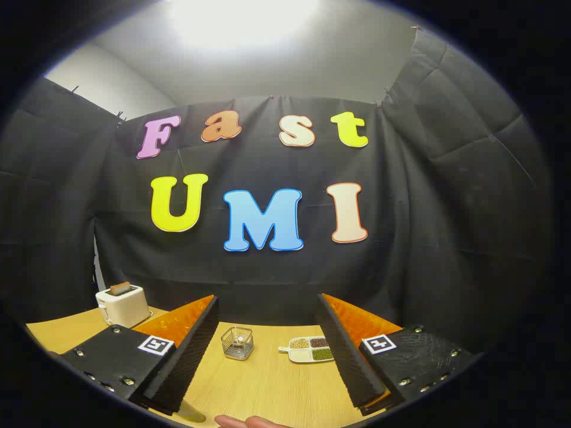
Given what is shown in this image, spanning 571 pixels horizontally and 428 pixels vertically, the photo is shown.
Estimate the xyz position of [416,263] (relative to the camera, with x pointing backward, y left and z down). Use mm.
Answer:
(-662, -560, 225)

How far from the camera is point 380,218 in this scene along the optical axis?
79.8cm

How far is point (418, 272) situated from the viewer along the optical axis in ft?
2.10

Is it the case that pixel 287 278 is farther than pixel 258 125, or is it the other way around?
pixel 258 125

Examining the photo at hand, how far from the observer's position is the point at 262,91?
5.994 feet

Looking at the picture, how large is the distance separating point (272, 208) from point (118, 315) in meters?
0.77

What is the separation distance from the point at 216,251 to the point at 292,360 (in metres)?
0.56

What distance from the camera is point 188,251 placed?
0.75 metres

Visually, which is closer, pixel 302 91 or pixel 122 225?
pixel 122 225

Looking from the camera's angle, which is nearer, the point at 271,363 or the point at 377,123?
the point at 271,363

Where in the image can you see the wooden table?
[260, 386]

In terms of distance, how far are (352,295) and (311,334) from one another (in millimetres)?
272

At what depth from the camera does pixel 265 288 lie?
2.407 feet

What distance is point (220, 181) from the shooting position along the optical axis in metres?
0.81

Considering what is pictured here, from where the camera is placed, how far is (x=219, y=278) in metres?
0.73

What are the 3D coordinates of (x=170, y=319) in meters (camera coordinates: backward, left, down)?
(-0.091, 0.072, 0.077)

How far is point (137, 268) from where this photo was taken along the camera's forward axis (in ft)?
2.37

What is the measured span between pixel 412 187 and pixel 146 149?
1.41 metres

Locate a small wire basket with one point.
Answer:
(237, 343)

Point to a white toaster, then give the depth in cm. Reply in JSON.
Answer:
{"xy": [123, 304], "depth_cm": 41.6}
